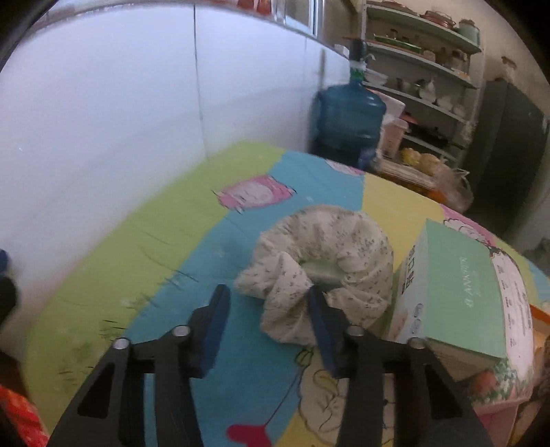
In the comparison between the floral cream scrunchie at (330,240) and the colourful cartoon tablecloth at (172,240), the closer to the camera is the floral cream scrunchie.
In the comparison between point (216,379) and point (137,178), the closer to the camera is point (216,379).
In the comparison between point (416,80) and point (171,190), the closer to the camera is point (171,190).
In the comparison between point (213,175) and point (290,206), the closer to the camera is point (290,206).
